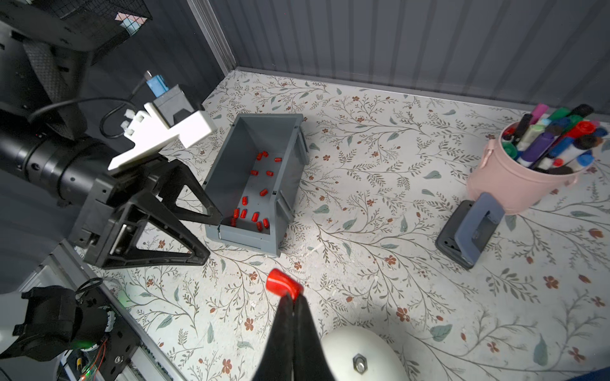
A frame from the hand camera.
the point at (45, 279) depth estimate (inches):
21
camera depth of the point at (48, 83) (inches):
6
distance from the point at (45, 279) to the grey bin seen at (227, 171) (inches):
21
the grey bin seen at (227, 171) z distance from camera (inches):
18
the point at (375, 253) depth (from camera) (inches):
15
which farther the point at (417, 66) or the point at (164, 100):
point at (417, 66)
